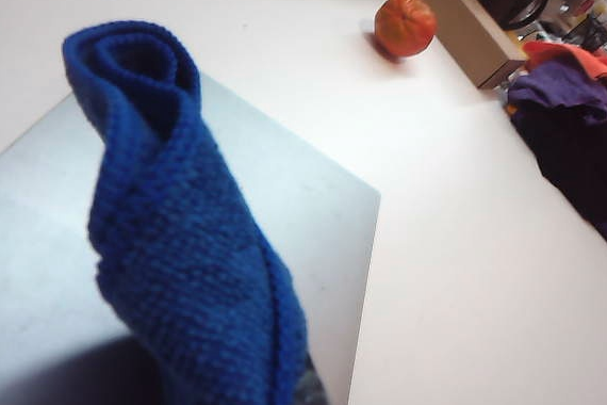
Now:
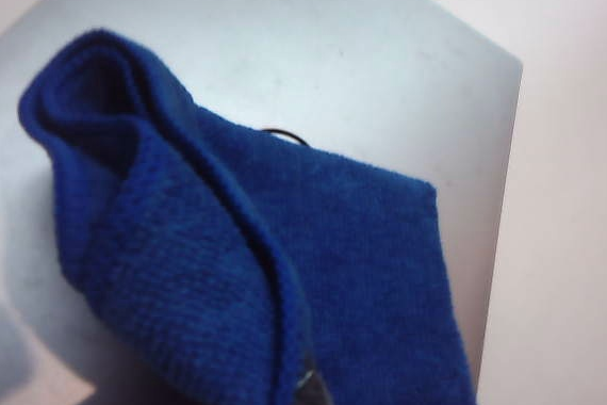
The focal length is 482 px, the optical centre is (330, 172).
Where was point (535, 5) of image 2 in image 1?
[393, 148]
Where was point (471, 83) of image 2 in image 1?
[341, 210]
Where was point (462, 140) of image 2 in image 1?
[334, 253]
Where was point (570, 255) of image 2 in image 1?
[418, 343]
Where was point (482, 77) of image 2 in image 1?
[350, 205]
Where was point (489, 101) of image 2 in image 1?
[354, 223]
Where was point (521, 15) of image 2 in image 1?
[382, 156]
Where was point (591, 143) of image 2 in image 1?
[435, 254]
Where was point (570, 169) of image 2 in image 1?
[418, 275]
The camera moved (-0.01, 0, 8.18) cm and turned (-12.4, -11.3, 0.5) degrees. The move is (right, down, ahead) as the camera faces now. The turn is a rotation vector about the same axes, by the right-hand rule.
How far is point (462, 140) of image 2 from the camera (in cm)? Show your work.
Same point in image 1: (334, 253)
Lens distortion: small
Corrected for the turn = (334, 253) rotated by (12.4, 11.3, -0.5) degrees = (430, 148)
Parallax in x = 430 - 462 = -32 px
Pixels from centre = 430 - 330 = 100 px
Depth = (focal length * move right - pixels from centre * move ahead) / parallax = (482 * (-0.01) - 100 * 8.18) / (-32) = (-4.82 - 818) / (-32) = -822.82 / (-32) = 25.7 cm
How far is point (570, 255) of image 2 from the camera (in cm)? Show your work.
Same point in image 1: (418, 343)
Lens distortion: small
Corrected for the turn = (418, 343) rotated by (12.4, 11.3, -0.5) degrees = (515, 237)
Parallax in x = 515 - 570 = -55 px
Pixels from centre = 515 - 330 = 185 px
Depth = (focal length * move right - pixels from centre * move ahead) / parallax = (482 * (-0.01) - 185 * 8.18) / (-55) = (-4.82 - 1513.3) / (-55) = -1518.12 / (-55) = 27.6 cm
